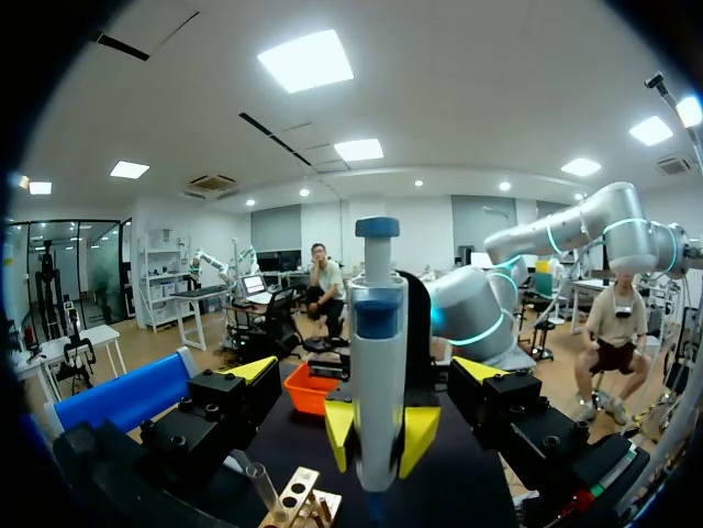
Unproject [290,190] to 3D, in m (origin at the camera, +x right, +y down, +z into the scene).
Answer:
(-1.488, -1.739, 4.447)

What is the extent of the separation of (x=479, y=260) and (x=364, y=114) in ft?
13.085

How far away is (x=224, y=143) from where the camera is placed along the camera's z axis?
2.141 m

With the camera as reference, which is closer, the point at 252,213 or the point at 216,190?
the point at 216,190

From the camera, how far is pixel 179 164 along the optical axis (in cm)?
225.1

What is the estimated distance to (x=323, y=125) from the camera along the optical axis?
7.320 feet

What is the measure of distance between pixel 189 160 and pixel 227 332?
2505mm

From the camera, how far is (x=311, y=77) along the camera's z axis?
1285 millimetres

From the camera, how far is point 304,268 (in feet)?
18.763

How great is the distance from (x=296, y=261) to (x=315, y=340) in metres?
4.046

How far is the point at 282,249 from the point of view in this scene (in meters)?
5.903

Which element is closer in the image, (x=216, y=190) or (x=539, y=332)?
(x=539, y=332)

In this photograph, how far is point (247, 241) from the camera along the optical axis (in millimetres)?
6080

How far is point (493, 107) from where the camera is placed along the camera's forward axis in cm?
162.4

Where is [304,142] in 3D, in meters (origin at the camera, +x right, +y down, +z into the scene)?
(-0.741, -1.703, 2.588)

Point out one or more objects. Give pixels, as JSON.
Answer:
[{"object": "test tube", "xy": [261, 484]}]

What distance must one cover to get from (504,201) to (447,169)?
8.012 ft
